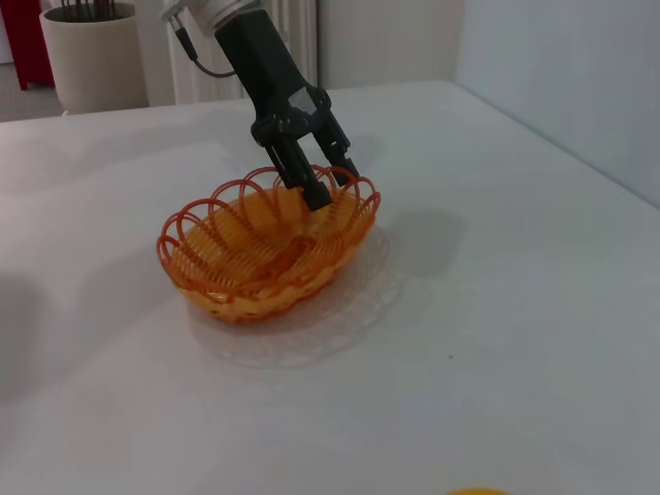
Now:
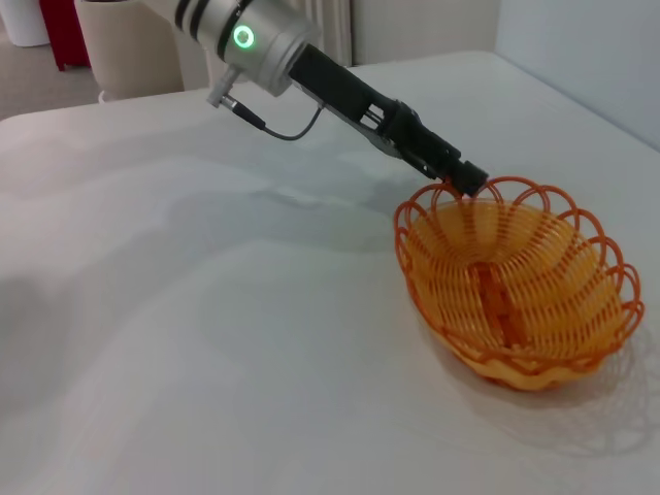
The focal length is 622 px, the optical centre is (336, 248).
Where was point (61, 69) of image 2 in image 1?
[23, 88]
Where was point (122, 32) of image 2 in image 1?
[88, 52]
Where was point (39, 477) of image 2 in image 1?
out of view
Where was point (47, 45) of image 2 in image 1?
[11, 64]
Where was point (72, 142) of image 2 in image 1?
[32, 153]
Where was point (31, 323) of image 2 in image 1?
out of view
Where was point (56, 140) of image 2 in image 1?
[15, 150]
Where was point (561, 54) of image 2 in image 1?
[514, 83]
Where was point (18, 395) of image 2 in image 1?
out of view
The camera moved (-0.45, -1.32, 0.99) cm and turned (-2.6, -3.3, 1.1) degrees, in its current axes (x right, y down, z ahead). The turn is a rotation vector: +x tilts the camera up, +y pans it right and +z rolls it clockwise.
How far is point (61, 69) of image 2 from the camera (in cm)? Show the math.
Same point in image 1: (23, 88)
Lens distortion: small
With the camera's turn undone = (23, 88) rotated by (2.6, 3.3, -1.1) degrees = (60, 68)
Parallax in x = 60 − 61 = -1 px, too small to triangulate
Depth ≈ 273.5 cm
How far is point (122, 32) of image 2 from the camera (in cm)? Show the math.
Same point in image 1: (88, 52)
Lens distortion: small
With the camera's turn undone = (88, 52) rotated by (2.6, 3.3, -1.1) degrees = (121, 30)
Parallax in y = 30 − 32 = -2 px, too small to triangulate
Depth ≈ 186.3 cm
